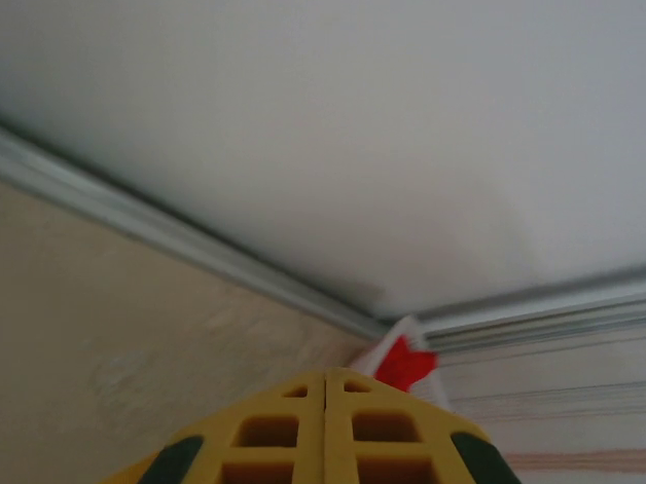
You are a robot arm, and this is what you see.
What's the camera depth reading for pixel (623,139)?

45.2 cm.

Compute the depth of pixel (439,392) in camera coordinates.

79.3 cm.

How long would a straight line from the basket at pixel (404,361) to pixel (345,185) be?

39.7 cm.

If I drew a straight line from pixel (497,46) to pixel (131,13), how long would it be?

31.0 cm.

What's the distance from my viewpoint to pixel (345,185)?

51.9 cm.

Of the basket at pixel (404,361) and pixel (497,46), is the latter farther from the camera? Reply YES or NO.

NO.

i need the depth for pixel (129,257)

42.8 cm.

